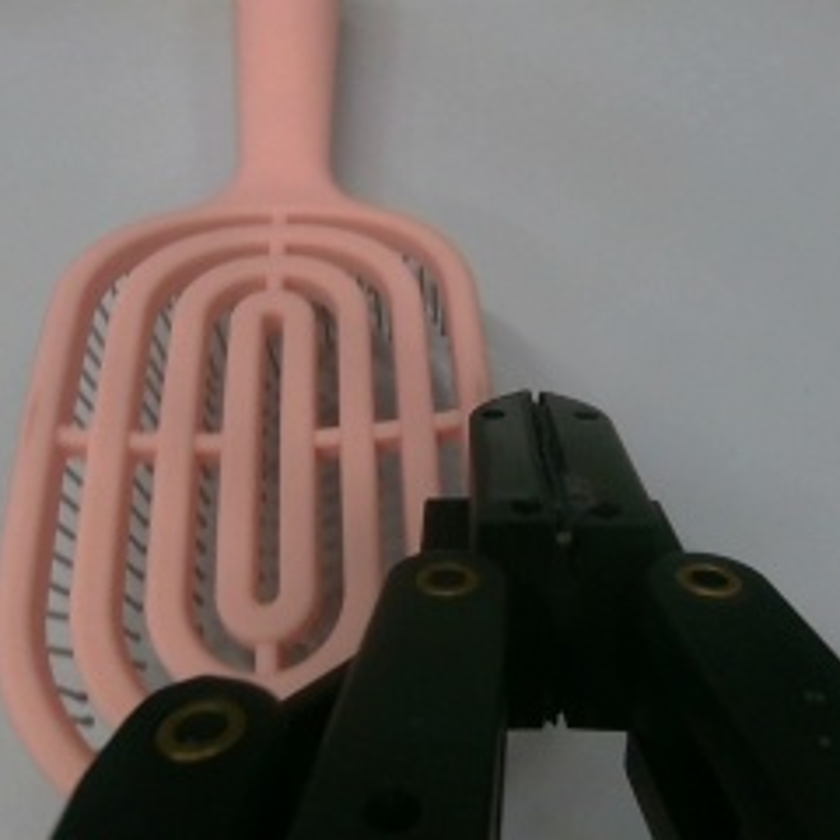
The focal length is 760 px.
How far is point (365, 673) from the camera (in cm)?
6.0
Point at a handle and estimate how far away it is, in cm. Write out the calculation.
Location: (274, 131)
Endpoints: (239, 96), (330, 96)
Size in pixels = 330 − 239 = 91 px
True size ≈ 2.0 cm
Distance = focal length × true size ÷ size in pixels = 760 × 2.0 ÷ 91 = 16.7 cm
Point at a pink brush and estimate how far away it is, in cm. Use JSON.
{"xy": [260, 379], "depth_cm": 12.9}
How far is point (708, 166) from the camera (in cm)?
20.8
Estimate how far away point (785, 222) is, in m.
0.201
